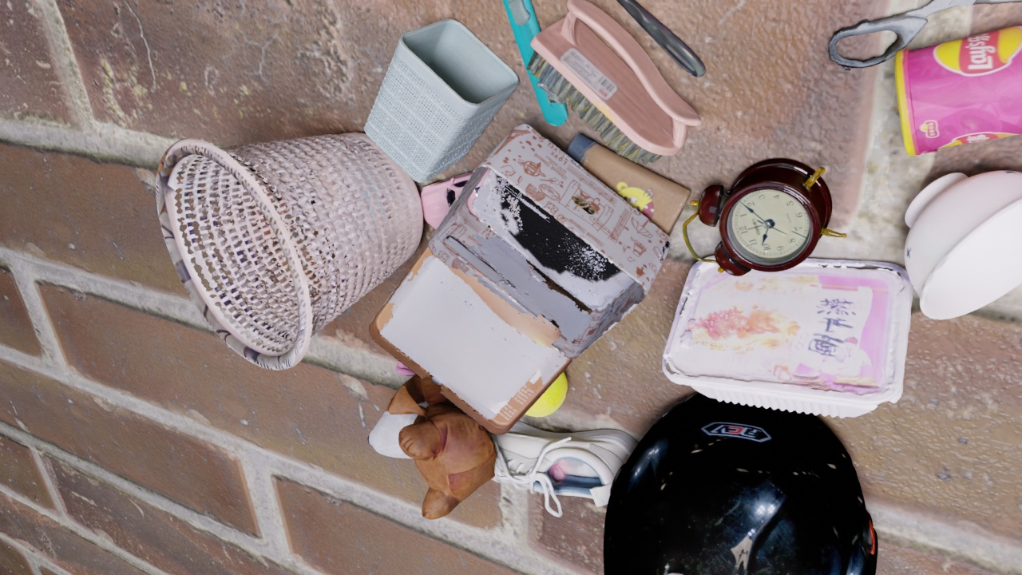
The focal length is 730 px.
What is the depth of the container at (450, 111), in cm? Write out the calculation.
Edge pixels: (482, 43), (382, 151)
True size ≈ 13.5 cm
Apparent size = √((482 - 382)² + (151 - 43)²) = 147 px
Distance from the camera = focal length · true size / apparent size = 730 · 13.5 / 147 = 67.0 cm
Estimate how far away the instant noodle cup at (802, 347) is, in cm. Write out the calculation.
Edge pixels: (671, 326), (908, 342)
True size ≈ 19.3 cm
Apparent size = √((908 - 671)² + (342 - 326)²) = 238 px
Distance from the camera = focal length · true size / apparent size = 730 · 19.3 / 238 = 59.2 cm
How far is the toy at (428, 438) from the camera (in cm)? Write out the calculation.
Edge pixels: (406, 369), (493, 477)
True size ≈ 15.3 cm
Apparent size = √((493 - 406)² + (477 - 369)²) = 139 px
Distance from the camera = focal length · true size / apparent size = 730 · 15.3 / 139 = 80.4 cm
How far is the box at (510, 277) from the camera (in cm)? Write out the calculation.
Edge pixels: (613, 152), (447, 398)
True size ≈ 27.6 cm
Apparent size = √((613 - 447)² + (398 - 152)²) = 297 px
Distance from the camera = focal length · true size / apparent size = 730 · 27.6 / 297 = 67.8 cm
